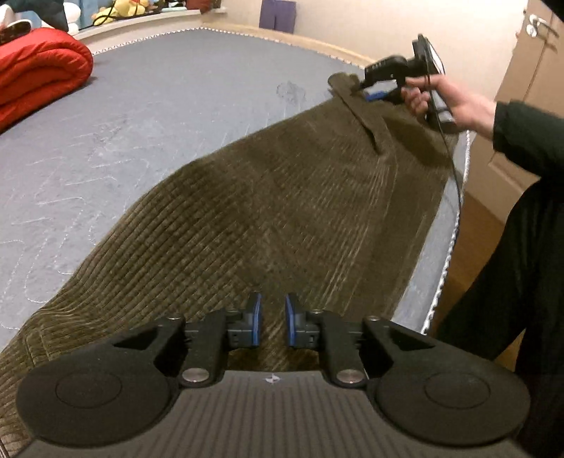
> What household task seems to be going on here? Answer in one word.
Bedmaking
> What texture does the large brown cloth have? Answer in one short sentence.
It has a ribbed texture with fine lines running across it.
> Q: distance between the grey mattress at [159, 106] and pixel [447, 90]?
approx. 50.6 cm
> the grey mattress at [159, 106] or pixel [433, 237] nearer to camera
pixel [433, 237]
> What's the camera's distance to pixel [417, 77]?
approx. 33.7 cm
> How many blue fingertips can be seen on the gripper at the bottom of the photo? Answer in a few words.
Two blue fingertips.
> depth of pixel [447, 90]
approx. 28.9 cm
